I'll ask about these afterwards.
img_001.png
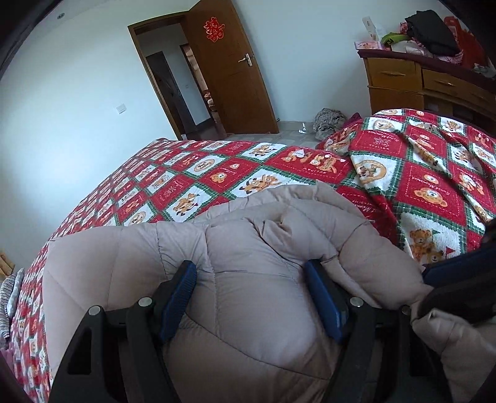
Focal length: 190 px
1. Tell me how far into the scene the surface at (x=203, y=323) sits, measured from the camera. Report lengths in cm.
9.0 centimetres.
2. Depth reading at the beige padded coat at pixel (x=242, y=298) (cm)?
9.5 centimetres.
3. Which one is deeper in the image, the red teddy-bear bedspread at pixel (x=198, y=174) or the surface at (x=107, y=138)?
The surface at (x=107, y=138).
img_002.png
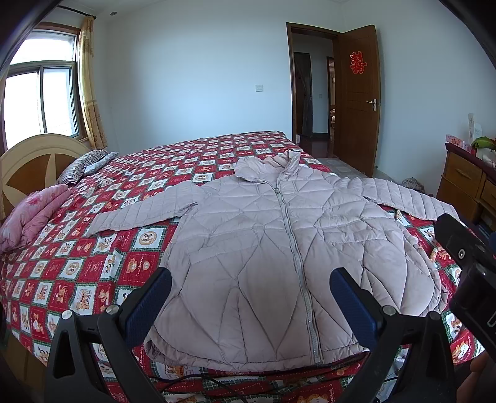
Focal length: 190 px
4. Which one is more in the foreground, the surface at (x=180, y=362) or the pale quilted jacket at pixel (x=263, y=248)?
The surface at (x=180, y=362).
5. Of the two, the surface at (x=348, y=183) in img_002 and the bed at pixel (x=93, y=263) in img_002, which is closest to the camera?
The bed at pixel (x=93, y=263) in img_002.
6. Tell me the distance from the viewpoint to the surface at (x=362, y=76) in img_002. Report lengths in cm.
158.9 centimetres.
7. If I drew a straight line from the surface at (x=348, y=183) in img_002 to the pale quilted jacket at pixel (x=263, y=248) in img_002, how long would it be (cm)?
34.5 centimetres.
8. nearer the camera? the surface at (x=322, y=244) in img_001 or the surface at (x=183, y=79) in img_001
The surface at (x=322, y=244) in img_001.
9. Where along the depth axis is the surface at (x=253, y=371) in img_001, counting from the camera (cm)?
6.7 centimetres.
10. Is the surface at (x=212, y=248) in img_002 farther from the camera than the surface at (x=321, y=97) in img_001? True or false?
False.
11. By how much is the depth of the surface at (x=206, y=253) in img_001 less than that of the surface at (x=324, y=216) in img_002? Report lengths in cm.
26.7 centimetres.
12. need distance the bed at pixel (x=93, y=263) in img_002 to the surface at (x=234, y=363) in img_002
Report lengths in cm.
39.7 centimetres.
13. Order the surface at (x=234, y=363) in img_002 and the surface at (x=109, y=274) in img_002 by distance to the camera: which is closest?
The surface at (x=234, y=363) in img_002.
